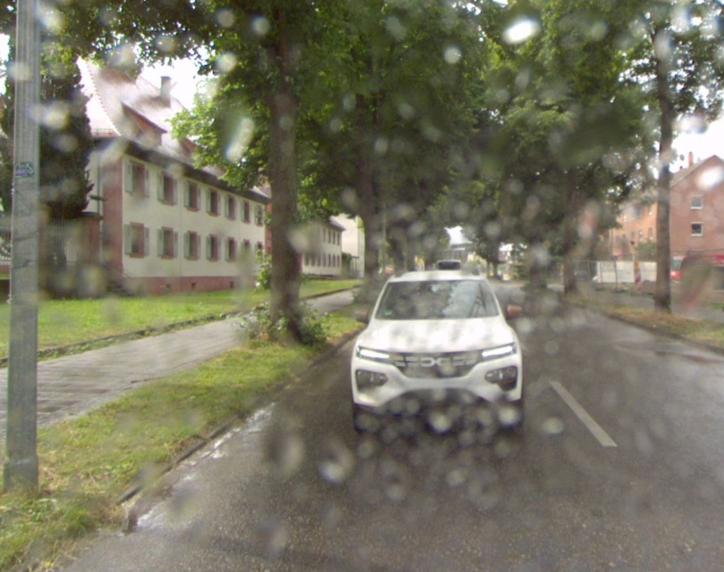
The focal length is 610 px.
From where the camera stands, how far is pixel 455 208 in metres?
67.5

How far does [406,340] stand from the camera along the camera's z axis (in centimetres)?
571

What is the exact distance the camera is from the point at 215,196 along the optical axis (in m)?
41.4

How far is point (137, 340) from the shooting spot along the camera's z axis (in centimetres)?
1302

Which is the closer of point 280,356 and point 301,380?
point 301,380

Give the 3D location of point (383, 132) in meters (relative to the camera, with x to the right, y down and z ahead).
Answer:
(0.99, -5.57, 22.12)

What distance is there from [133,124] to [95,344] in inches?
956

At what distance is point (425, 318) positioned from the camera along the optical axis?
7189mm

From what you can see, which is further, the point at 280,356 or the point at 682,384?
the point at 280,356

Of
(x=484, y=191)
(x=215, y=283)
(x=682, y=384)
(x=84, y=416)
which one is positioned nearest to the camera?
(x=84, y=416)

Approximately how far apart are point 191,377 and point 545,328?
9.65m

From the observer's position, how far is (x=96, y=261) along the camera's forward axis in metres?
27.7

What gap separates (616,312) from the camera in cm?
1866

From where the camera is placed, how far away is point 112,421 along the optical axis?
22.0 ft

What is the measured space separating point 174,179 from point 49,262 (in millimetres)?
9849

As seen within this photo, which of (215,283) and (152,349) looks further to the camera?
(215,283)

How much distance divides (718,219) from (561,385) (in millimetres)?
59850

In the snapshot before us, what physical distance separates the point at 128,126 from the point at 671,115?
26294mm

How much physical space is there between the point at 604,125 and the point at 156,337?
60.2 feet

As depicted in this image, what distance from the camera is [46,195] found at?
26.5m

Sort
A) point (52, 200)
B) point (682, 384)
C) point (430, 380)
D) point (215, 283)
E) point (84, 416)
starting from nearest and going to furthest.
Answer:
point (430, 380) < point (84, 416) < point (682, 384) < point (52, 200) < point (215, 283)

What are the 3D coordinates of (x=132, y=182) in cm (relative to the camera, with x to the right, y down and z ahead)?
(-1050, -493, 3070)

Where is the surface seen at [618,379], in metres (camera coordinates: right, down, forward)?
(3.76, 1.35, 8.43)
